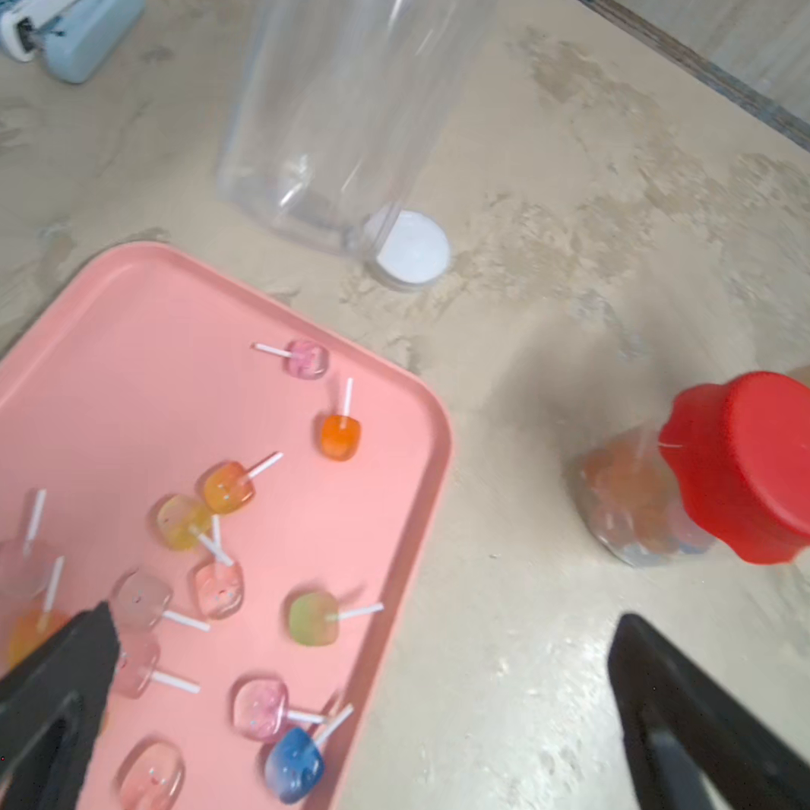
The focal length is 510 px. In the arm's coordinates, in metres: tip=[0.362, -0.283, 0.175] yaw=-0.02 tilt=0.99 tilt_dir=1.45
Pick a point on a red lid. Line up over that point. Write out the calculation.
Red lid: pixel (760, 449)
Going straight down, the gripper lands at: (312, 650)
Error right in the image ~ 0.157 m
Error up in the image ~ 0.059 m
Image right, in the arm's axes = (cos(yaw), sin(yaw)) = (cos(-0.02), sin(-0.02)) = (1.000, -0.020)
Image up, in the arm's axes = (-sin(yaw), cos(yaw)) = (0.020, 1.000)
Move = error right * image right + error up * image up = 0.157 * (1.000, -0.020) + 0.059 * (0.020, 1.000) = (0.158, 0.056) m
New position = tip + move = (0.362, -0.283) + (0.158, 0.056) = (0.520, -0.227) m
Distance to move = sqrt(0.158**2 + 0.056**2) = 0.168 m
Lined up before the move (within 0.02 m)? 0.168 >= 0.02, so no
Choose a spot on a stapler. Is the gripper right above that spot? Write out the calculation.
Stapler: pixel (76, 15)
Going straight down, the gripper lands at: (312, 650)
Error right in the image ~ -0.174 m
Error up in the image ~ 0.344 m
Image right, in the arm's axes = (cos(yaw), sin(yaw)) = (cos(-0.02), sin(-0.02)) = (1.000, -0.020)
Image up, in the arm's axes = (-sin(yaw), cos(yaw)) = (0.020, 1.000)
Move = error right * image right + error up * image up = -0.174 * (1.000, -0.020) + 0.344 * (0.020, 1.000) = (-0.167, 0.347) m
New position = tip + move = (0.362, -0.283) + (-0.167, 0.347) = (0.195, 0.064) m
Distance to move = sqrt((-0.167)**2 + 0.347**2) = 0.385 m
Lined up (within 0.02 m)? 0.385 >= 0.02, so no
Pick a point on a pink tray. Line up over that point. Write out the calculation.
Pink tray: pixel (131, 392)
Going straight down, the gripper lands at: (312, 650)
Error right in the image ~ -0.097 m
Error up in the image ~ 0.107 m
Image right, in the arm's axes = (cos(yaw), sin(yaw)) = (cos(-0.02), sin(-0.02)) = (1.000, -0.020)
Image up, in the arm's axes = (-sin(yaw), cos(yaw)) = (0.020, 1.000)
Move = error right * image right + error up * image up = -0.097 * (1.000, -0.020) + 0.107 * (0.020, 1.000) = (-0.095, 0.109) m
New position = tip + move = (0.362, -0.283) + (-0.095, 0.109) = (0.267, -0.174) m
Distance to move = sqrt((-0.095)**2 + 0.109**2) = 0.145 m
Lined up before the move (within 0.02 m)? 0.145 >= 0.02, so no
